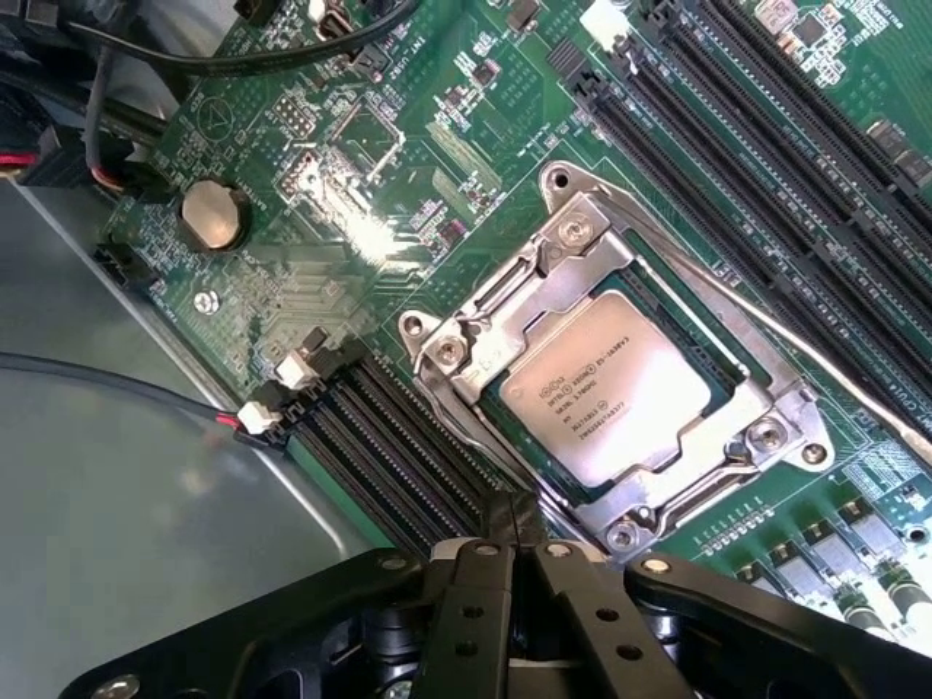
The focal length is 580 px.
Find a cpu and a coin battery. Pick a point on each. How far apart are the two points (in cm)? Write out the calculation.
Cpu: at (621, 385), depth ≈ 14.5 cm
Coin battery: at (213, 216), depth ≈ 16.9 cm
Offset in the image plane ≈ 12.4 cm
Depth offset = 16.9 - 14.5 = 2.4 cm
Total distance = √(offset in the image plane² + depth offset²) = √(12.4² + 2.4²) = 12.6 cm
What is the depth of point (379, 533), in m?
0.18
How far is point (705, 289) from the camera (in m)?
0.14
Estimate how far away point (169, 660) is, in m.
0.07
